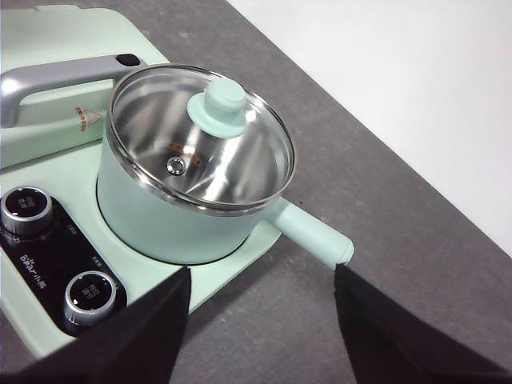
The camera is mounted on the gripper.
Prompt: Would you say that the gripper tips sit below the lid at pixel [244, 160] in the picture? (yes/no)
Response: Yes.

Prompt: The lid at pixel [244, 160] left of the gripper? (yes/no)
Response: Yes.

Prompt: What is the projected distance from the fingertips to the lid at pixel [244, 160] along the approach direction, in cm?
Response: Around 20.7cm.

